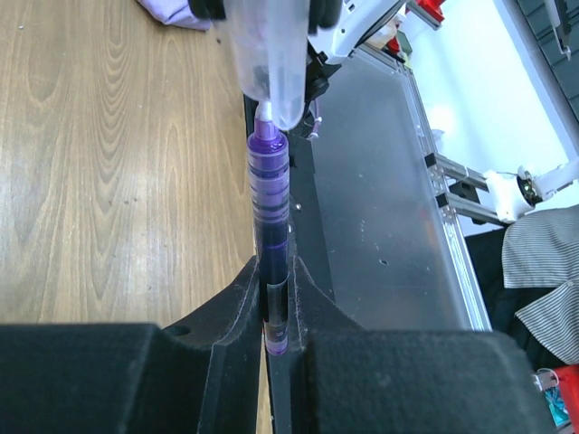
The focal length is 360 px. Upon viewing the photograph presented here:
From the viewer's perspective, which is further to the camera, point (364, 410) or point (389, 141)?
point (389, 141)

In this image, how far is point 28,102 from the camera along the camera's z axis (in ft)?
1.20

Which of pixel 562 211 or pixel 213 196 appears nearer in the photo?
pixel 213 196

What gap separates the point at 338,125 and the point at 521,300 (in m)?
0.69

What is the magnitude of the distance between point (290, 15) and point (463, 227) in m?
1.17

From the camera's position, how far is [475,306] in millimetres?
755

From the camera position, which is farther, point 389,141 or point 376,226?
point 389,141

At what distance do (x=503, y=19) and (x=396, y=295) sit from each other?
2.43m

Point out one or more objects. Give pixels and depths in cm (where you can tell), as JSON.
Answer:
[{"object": "clear cap", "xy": [270, 63]}, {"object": "slim purple pen", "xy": [270, 208], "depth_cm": 9.5}]

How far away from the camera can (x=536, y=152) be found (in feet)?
6.58

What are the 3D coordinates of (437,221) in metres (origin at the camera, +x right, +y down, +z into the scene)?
(0.329, 0.001, 0.799)

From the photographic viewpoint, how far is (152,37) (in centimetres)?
49.8

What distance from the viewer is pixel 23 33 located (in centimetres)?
38.9

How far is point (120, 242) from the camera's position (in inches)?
14.58

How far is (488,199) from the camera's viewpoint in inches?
39.98

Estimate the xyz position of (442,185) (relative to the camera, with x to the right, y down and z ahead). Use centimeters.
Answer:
(36.7, -8.7, 85.9)

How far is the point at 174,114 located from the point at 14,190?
21.0 cm

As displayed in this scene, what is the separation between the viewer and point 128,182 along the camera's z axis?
400 mm
